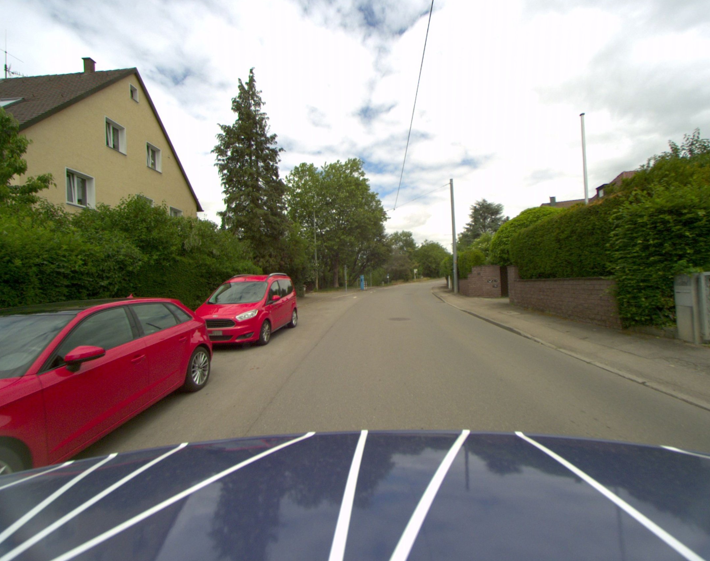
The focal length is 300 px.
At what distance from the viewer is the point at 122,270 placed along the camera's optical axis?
726cm

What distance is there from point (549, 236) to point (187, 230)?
12384 millimetres

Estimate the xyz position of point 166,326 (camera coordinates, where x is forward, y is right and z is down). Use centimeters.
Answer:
(407, -248, 61)

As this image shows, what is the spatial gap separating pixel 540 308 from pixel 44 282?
1315 cm

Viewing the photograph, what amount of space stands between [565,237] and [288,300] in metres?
8.70

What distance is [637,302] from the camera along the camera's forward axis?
239 inches

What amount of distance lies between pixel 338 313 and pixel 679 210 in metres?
11.6

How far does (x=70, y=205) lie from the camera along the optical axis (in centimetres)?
1177

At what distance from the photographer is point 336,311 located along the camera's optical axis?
50.5 ft

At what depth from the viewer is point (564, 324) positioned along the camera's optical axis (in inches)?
347

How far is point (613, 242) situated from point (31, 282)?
1174 cm

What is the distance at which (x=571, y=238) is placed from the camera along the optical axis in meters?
8.58

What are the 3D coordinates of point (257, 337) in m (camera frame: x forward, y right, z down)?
(6.92, -2.21, 1.28)

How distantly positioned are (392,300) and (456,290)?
548cm

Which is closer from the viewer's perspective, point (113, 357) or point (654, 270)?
point (113, 357)

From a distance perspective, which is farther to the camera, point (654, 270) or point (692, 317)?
point (654, 270)

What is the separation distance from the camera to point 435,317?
12712mm

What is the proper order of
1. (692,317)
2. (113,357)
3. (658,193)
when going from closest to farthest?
(113,357) < (692,317) < (658,193)

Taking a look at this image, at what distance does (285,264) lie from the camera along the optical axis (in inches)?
728

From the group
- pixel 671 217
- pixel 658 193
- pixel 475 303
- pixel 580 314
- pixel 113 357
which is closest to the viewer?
pixel 113 357

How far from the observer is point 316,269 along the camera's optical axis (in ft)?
104

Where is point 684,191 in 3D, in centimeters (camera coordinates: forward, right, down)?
(645, 735, -199)

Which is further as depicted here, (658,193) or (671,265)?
(658,193)
